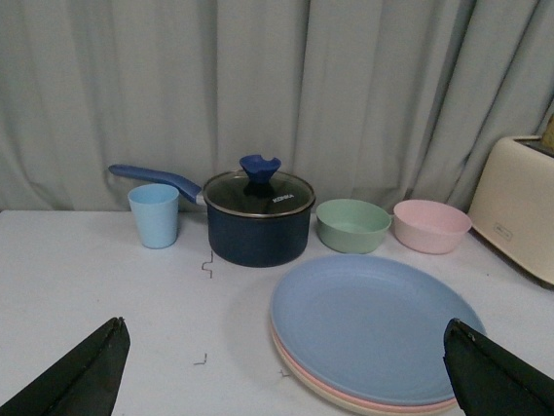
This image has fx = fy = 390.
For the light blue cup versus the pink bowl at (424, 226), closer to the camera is the light blue cup.
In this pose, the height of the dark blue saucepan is 13.2 centimetres.
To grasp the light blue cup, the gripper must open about 6.5 centimetres.
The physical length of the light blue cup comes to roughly 10.2 centimetres.
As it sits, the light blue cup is 8.5 centimetres tall.
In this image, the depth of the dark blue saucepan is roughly 51.9 centimetres.
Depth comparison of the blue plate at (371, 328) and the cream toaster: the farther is the cream toaster.
